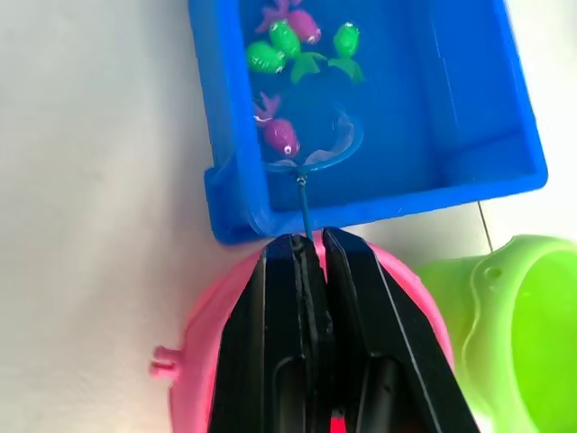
nearer the camera? the point at (483, 62) or the point at (361, 251)
Answer in a sentence. Of the point at (483, 62) and the point at (361, 251), the camera is closer to the point at (361, 251).
What is the depth value of the point at (112, 390) in centimeters? Answer in a sentence. The range from the camera to the point at (112, 390) is 17.1 centimetres.
Tell me the distance between the camera and the point at (424, 29). (in centimeters) Answer in a sentence. From where the picture was taken, the point at (424, 29) is about 26.1 centimetres away.
Please determine how far apart the point at (353, 38) and the point at (424, 29) are. (in centimeters) Answer in a sentence. Measured point to point, the point at (353, 38) and the point at (424, 29) are 6.5 centimetres apart.
Between the point at (353, 38) and the point at (75, 294), which is at greater depth? Answer in a sentence. Of the point at (353, 38) and the point at (75, 294), the camera is farther from the point at (353, 38).
